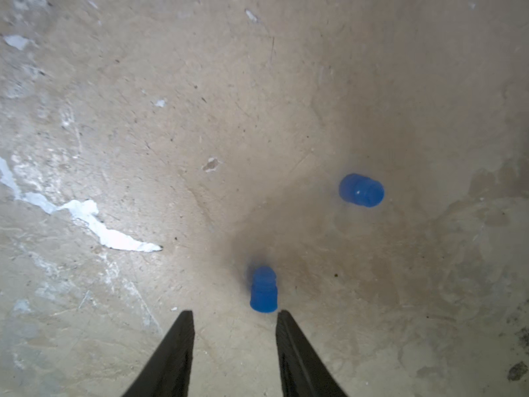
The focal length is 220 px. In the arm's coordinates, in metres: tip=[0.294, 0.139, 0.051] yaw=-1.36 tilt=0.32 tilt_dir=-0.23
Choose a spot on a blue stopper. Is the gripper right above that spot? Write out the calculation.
Blue stopper: pixel (265, 287)
Spot straight below the gripper: (225, 275)
Gap right in the picture ≈ 0.021 m
Gap up in the picture ≈ -0.001 m
Picture right, in the arm's axes = (cos(yaw), sin(yaw)) = (cos(-1.36), sin(-1.36)) = (0.209, -0.978)
Picture up, in the arm's axes = (-sin(yaw), cos(yaw)) = (0.978, 0.209)
Move = gap right × picture right + gap up × picture up = 0.021 × (0.209, -0.978) + (-0.001) × (0.978, 0.209) = (0.003, -0.021) m
New position = tip + move = (0.294, 0.139) + (0.003, -0.021) = (0.297, 0.118) m
Distance to move = √(0.003² + (-0.021)²) = 0.021 m
Lined up (within 0.02 m)? 0.021 ≥ 0.02, so no
